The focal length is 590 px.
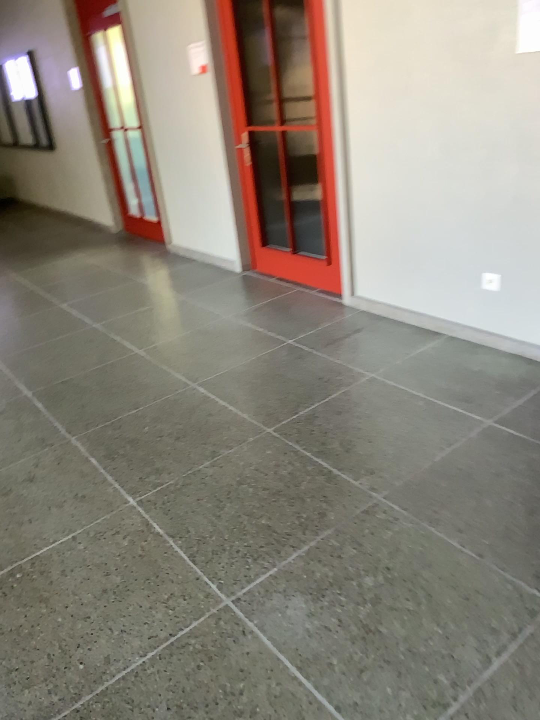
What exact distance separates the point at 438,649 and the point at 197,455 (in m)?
1.29

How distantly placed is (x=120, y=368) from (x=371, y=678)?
92.8 inches

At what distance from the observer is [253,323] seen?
152 inches

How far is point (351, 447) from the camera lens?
251cm

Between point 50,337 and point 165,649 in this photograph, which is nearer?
point 165,649

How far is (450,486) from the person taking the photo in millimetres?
2207

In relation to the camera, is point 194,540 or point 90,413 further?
point 90,413

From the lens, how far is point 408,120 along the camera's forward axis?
124 inches

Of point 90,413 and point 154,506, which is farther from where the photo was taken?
point 90,413

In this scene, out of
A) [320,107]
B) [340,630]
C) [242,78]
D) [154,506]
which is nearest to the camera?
[340,630]

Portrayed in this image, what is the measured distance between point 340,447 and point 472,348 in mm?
1104

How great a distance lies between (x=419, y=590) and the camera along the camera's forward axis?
70.9 inches

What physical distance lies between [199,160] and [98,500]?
332 cm

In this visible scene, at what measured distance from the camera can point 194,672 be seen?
5.40 feet

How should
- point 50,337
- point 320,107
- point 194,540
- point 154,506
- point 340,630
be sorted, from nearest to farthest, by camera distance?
point 340,630, point 194,540, point 154,506, point 320,107, point 50,337

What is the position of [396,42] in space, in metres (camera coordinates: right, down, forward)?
(0.65, -1.58, 3.04)

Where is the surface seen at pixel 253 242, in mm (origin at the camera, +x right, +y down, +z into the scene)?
(-124, -879, 4742)

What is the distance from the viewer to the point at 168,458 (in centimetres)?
260

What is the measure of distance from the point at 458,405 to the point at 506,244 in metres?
0.87

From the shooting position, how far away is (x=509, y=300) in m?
3.04

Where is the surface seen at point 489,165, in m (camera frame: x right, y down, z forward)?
(1.06, -0.89, 2.85)

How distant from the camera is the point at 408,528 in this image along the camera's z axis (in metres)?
2.04

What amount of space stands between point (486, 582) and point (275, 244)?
126 inches
